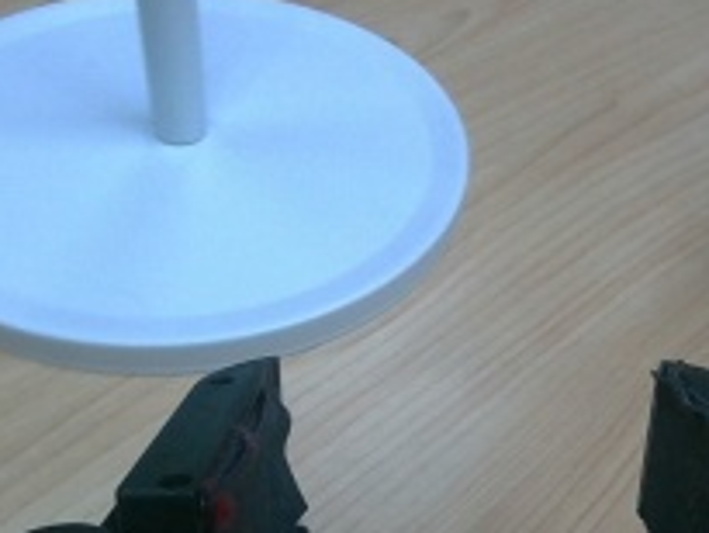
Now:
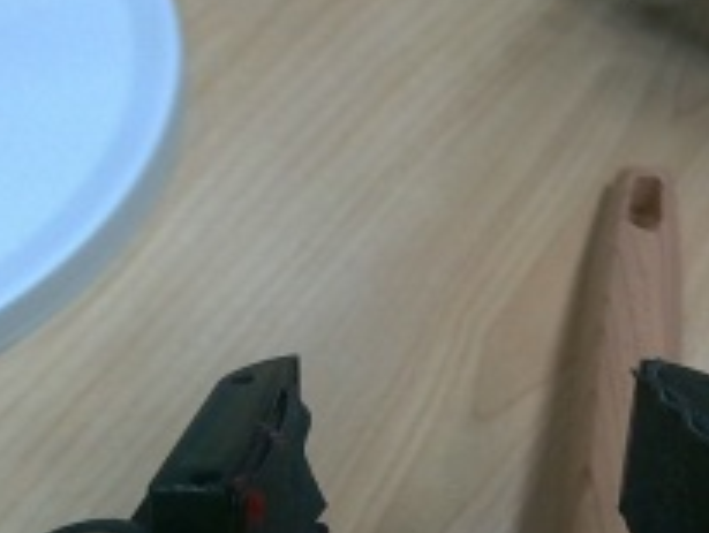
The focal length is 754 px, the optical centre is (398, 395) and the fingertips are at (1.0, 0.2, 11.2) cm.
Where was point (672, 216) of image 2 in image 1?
out of view
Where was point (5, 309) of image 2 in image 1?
[315, 320]
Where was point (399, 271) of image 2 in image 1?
[617, 355]
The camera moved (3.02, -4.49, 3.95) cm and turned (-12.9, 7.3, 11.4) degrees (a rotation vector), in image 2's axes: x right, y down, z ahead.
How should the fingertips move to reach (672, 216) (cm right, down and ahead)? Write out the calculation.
Match in image 1: out of view, so can't triangulate
Depth by eye ≈ 20.0 cm
Right of the camera = (x − centre x) × depth / focal length = (672 − 398) × 20.0 / 754 = 7.3 cm
Down from the camera = (y − centre y) × depth / focal length = (216 − 395) × 20.0 / 754 = -4.7 cm
Offset = (right, down, depth) − fingertips = (7.3, -4.7, 20.0) − (1.0, 0.2, 11.2) = (6.3, -4.9, 8.8) cm
Would the fingertips close on that exact spot? no
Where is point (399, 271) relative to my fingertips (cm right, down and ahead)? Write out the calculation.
Match in image 1: (617, 355)
Lens distortion: small
With the camera's turn undone = (617, 355) rotated by (12.9, -7.3, -11.4) degrees = (494, 150)
Disparity in y = 150 − 271 = -121 px
Pixels from centre = 150 − 395 = -245 px
Depth = (focal length × move down − pixels from centre × move ahead) / disparity = (754 × (-4.49) − (-245) × 3.95) / (-121) = (-3385.46 − (-967.75)) / (-121) = -2417.71 / (-121) = 20.0 cm
Right of the camera = (x − centre x) × depth / focal length = (399 − 398) × 20.0 / 754 = 0.0 cm
Down from the camera = (y − centre y) × depth / focal length = (271 − 395) × 20.0 / 754 = -3.3 cm
Offset = (right, down, depth) − fingertips = (0.0, -3.3, 20.0) − (1.0, 0.2, 11.2) = (-1.0, -3.5, 8.8) cm
Would the fingertips close on that exact spot? no
